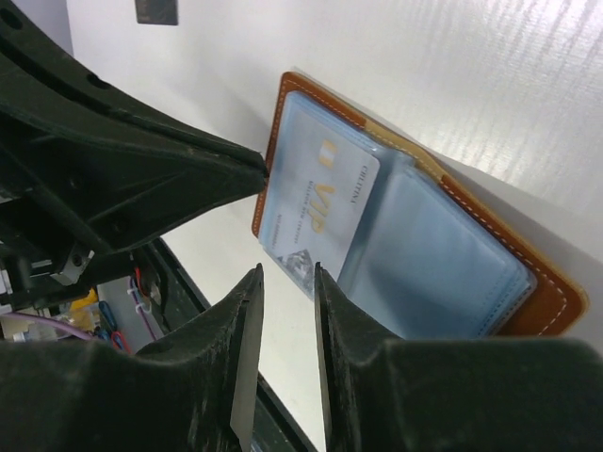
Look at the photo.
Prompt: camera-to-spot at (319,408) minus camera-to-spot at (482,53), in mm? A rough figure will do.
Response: I'd say 125 mm.

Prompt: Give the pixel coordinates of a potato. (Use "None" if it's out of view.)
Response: None

